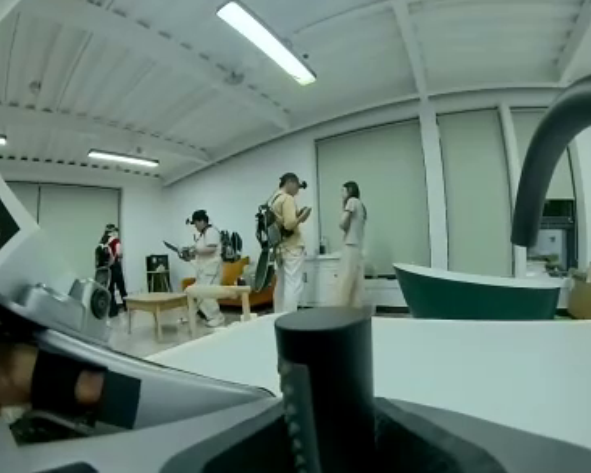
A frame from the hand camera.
Q: Work out how far point (x=501, y=189) is from the camera's viewpoint.
A: 2.24 m
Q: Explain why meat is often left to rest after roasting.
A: Resting lets the juices settle back through the meat, so less runs out when it is carved.
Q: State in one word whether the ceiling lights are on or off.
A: On
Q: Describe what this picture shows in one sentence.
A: A wide-angle view of a bright, white-walled room where several people, some wearing backpacks and headgear, stand near wooden furniture, with a dark curved object and a white surface close to the camera.
Q: Which is the more faraway one, point (x=540, y=331) or the point at (x=328, y=412)?
A: point (x=540, y=331)
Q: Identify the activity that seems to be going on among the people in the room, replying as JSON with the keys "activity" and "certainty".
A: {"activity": "people standing around a room, some wearing backpacks and head-mounted gear, with two facing each other", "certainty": "low"}
